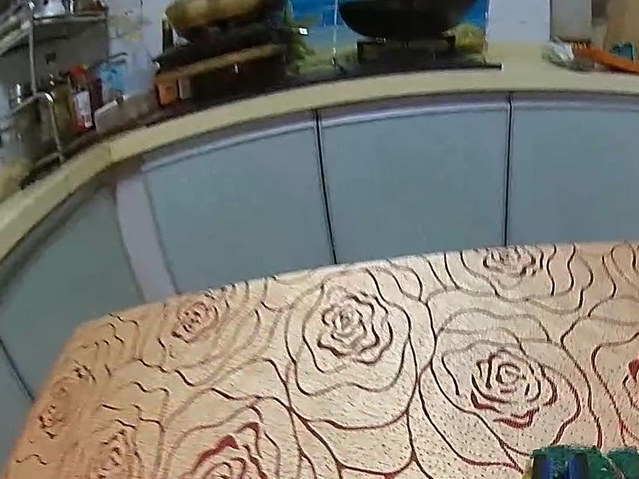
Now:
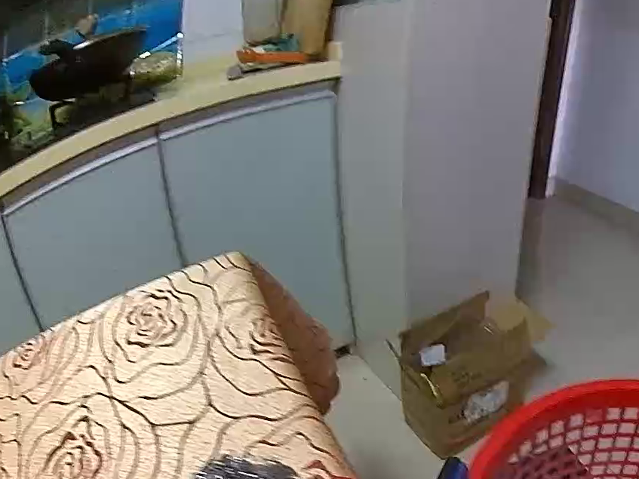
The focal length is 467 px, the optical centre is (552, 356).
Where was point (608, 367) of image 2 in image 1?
out of view
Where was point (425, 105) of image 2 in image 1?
out of view
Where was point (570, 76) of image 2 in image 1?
out of view
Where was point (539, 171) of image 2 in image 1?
out of view
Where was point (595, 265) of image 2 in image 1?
out of view
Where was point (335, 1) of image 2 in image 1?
out of view
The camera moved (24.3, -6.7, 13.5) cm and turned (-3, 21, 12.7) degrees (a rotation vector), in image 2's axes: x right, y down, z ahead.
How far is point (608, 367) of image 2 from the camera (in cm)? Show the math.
Same point in image 1: out of view, so can't triangulate
Depth by eye: about 134.2 cm
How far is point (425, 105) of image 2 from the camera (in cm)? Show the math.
Same point in image 1: out of view, so can't triangulate
Depth by eye: about 68.3 cm
